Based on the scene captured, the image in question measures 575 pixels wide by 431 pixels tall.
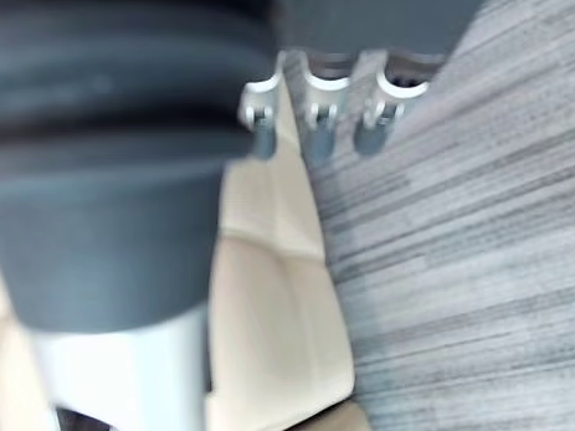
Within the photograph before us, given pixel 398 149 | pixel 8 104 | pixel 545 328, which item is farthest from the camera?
pixel 398 149

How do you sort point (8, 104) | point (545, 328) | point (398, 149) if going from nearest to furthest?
point (8, 104) < point (545, 328) < point (398, 149)

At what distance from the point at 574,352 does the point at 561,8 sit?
466mm

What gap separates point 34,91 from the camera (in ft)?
0.132

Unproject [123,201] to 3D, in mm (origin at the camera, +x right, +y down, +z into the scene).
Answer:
(-19, -2, 43)

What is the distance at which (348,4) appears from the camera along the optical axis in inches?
2.68

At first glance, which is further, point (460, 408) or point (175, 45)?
point (460, 408)

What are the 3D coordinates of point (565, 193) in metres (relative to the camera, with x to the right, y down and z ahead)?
(0.366, -0.028, 0.512)

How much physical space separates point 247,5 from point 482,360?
60.6 centimetres

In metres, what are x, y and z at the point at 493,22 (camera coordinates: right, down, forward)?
(0.305, -0.284, 0.593)

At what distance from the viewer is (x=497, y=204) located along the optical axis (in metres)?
0.550

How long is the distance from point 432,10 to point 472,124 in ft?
1.890

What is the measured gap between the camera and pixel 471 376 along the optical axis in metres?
0.538

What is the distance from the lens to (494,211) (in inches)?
21.66

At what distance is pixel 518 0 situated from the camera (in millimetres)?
582

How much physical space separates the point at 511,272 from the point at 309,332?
29.4cm

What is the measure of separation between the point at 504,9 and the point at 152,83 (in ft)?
2.303

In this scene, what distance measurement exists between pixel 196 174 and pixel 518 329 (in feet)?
1.957

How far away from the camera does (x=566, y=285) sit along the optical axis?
1.633 feet

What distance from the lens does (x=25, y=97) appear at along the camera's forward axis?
0.040m

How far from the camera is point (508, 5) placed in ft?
1.929

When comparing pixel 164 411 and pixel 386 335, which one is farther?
pixel 386 335

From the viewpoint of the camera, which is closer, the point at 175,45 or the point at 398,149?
the point at 175,45
